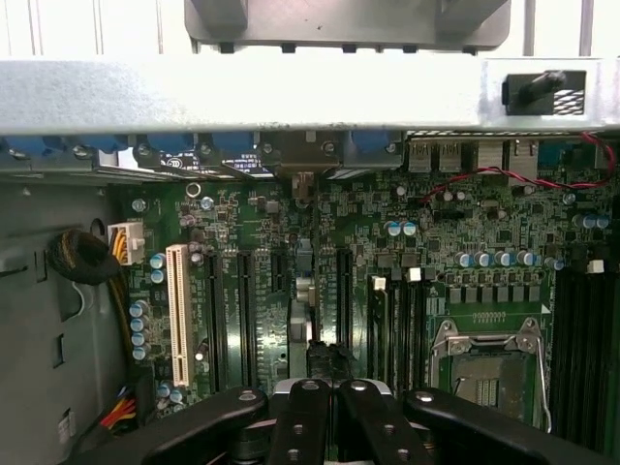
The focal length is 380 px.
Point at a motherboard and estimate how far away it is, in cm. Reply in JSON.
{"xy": [433, 286], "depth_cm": 24.4}
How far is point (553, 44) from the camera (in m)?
0.25
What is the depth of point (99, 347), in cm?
21.7
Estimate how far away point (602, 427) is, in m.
0.26
